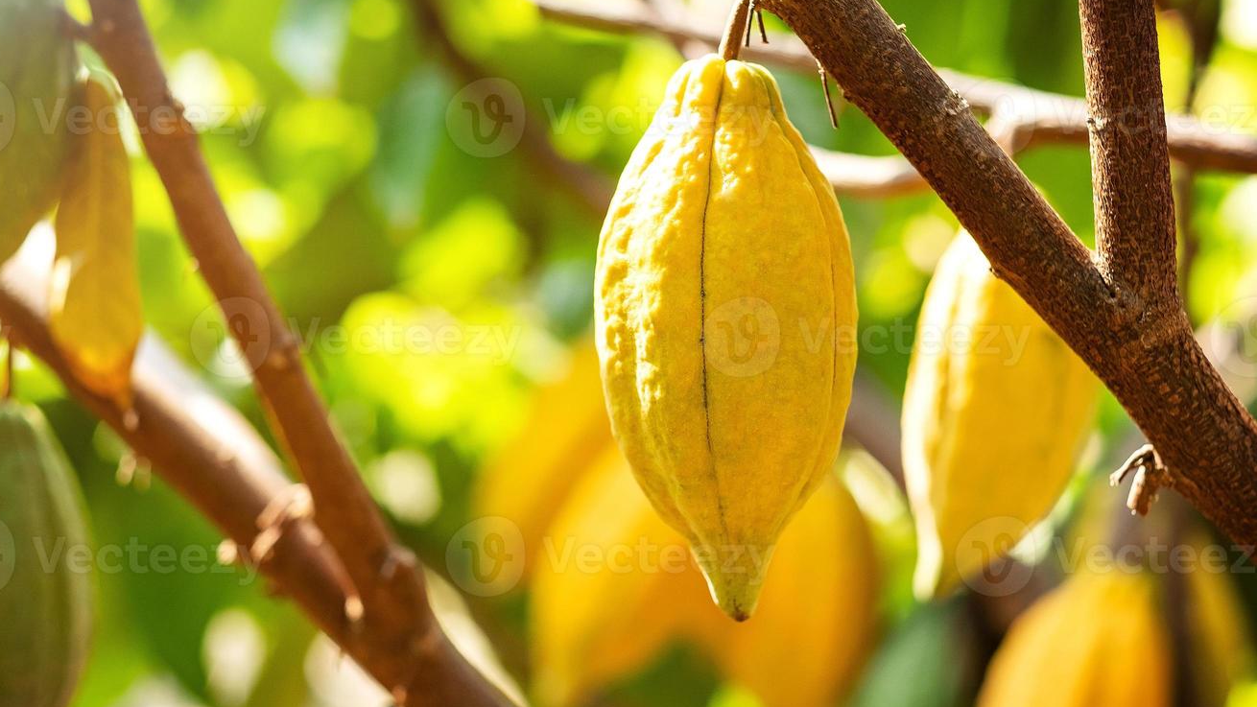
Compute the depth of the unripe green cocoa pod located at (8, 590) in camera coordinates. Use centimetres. Around 76.6 cm.
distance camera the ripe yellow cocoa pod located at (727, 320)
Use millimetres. I'd say 595 mm.
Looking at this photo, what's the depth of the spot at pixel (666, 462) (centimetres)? Looks like 61.0 cm.
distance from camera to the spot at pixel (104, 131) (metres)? Somewhere near 0.721 m.
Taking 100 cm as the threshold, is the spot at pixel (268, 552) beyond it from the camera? No.
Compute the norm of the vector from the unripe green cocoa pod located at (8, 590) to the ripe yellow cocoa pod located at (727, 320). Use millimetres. Straight line: 330 mm.
